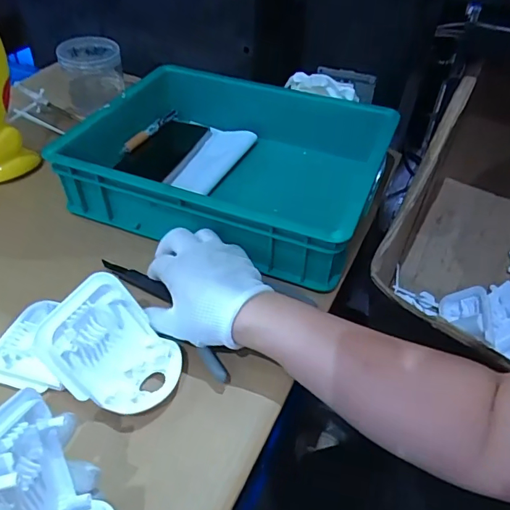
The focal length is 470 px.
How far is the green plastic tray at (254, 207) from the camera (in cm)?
56.1
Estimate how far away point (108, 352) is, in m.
0.350
